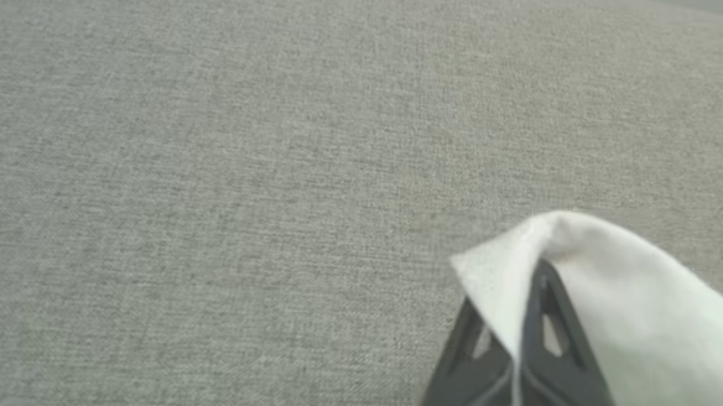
Find the depth of pixel (x=140, y=233). In centimeters, please. Tell me briefly. -> 18.5 centimeters.
Find the real distance, not the image one, between pixel (x=136, y=305) and pixel (x=245, y=341). In centimeters, please. Tell me briefly. -> Looks like 3.0 centimeters.
Report the depth value at pixel (x=329, y=322). In centimeters, please. Answer in a sentence. -> It's roughly 16.7 centimeters from the lens.
camera to pixel (x=136, y=305) distance pls
In centimeters, please. Answer in a sentence. -> The camera is 17.0 centimeters from pixel (x=136, y=305).
If I'm looking through this camera, how far away is pixel (x=385, y=56)? In centimeters, please. Tell me briefly. -> About 25.6 centimeters.
Compute the depth of pixel (x=431, y=175) in camera coordinates. In centimeters, please. Tell me briefly. -> Roughly 20.7 centimeters from the viewpoint.
